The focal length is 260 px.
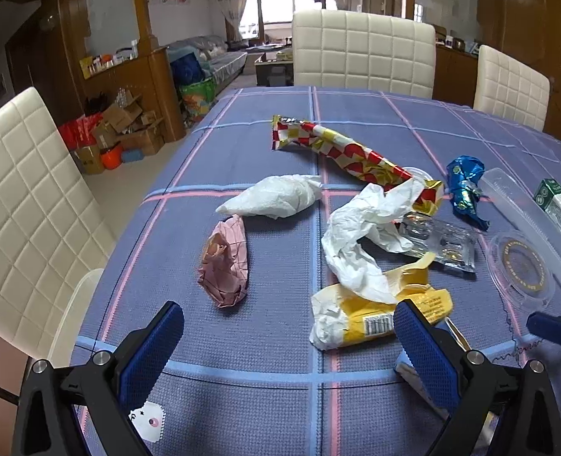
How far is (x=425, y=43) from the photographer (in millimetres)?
471

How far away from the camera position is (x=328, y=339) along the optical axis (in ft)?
0.40

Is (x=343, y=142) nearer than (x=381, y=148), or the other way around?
(x=343, y=142)

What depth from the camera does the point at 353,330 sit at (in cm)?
12.2

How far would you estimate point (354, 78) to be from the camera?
0.58 meters

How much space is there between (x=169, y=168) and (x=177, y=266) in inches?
6.25

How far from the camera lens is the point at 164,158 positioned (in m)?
1.92

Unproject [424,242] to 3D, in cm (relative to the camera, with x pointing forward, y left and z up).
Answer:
(18.5, -11.6, -1.1)

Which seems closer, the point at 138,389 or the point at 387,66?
the point at 138,389

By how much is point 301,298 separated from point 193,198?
14.9 centimetres

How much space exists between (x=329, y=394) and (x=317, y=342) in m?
0.03

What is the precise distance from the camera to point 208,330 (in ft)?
0.49

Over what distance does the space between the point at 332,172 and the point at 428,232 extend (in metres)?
0.12

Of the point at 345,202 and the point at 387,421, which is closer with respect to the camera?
the point at 387,421

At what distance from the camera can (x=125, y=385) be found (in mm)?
57

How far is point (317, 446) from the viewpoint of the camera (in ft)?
0.32

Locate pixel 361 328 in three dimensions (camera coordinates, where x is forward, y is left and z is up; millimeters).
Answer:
(123, -42, -52)
